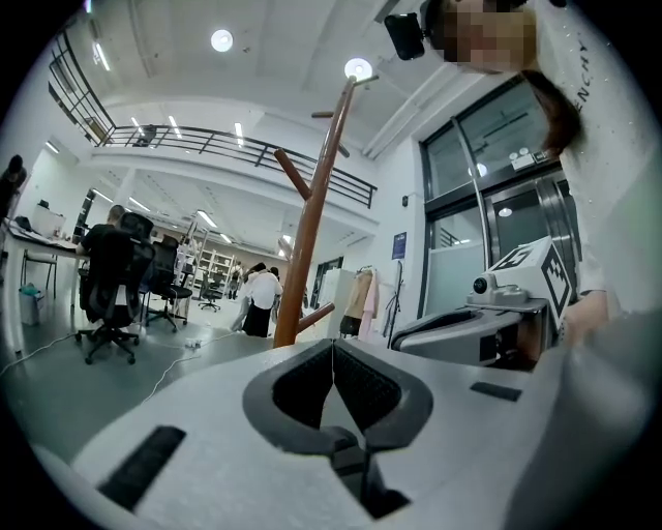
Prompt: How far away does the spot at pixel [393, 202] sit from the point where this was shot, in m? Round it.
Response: 2.79 m.

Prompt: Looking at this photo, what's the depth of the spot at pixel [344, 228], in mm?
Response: 3308 mm.

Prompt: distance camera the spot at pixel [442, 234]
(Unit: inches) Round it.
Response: 88 in.

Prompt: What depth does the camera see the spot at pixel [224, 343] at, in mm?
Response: 1838 mm.

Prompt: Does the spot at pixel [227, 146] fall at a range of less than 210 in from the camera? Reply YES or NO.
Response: YES.

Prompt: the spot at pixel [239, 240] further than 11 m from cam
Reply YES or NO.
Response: NO.

